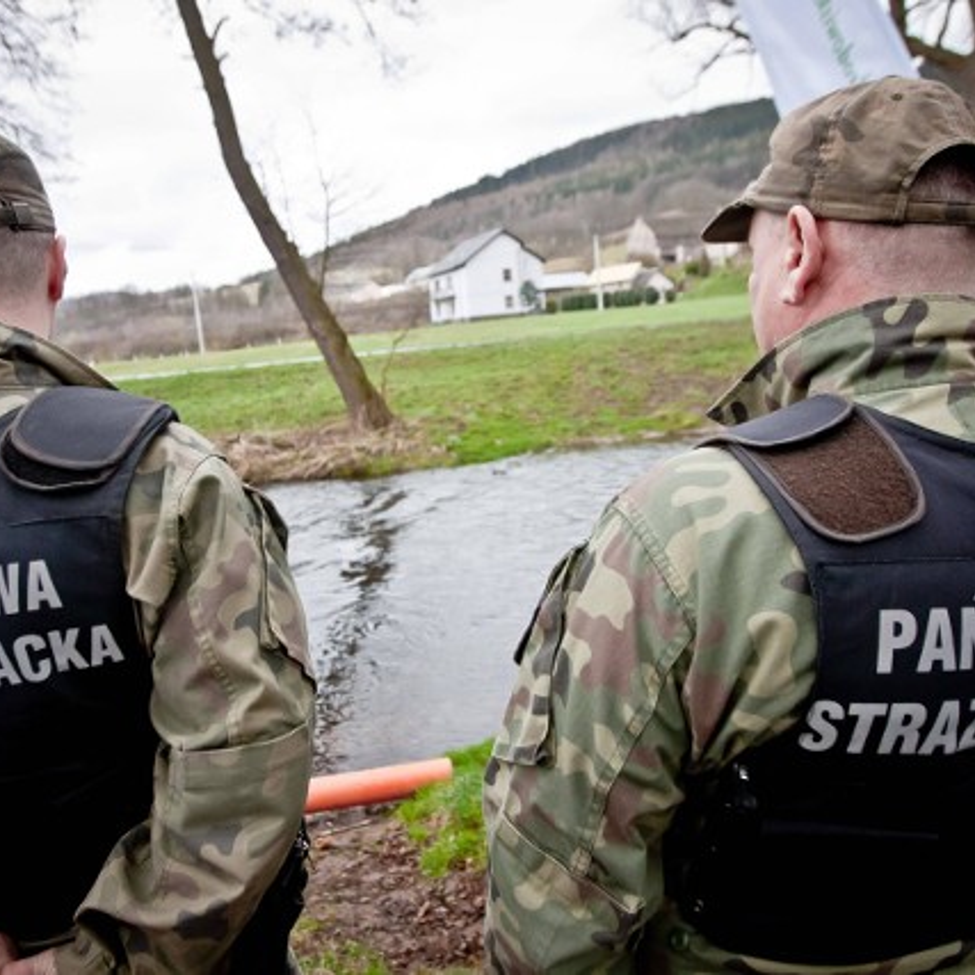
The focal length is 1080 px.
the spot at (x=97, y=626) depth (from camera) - 2.3 meters
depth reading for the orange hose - 3.9 meters
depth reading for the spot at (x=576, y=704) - 2.2 meters
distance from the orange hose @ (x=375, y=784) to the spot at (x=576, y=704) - 1.9 meters
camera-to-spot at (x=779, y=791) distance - 2.2 meters
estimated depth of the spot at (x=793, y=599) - 2.1 meters
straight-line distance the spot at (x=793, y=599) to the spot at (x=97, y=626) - 1.5 meters
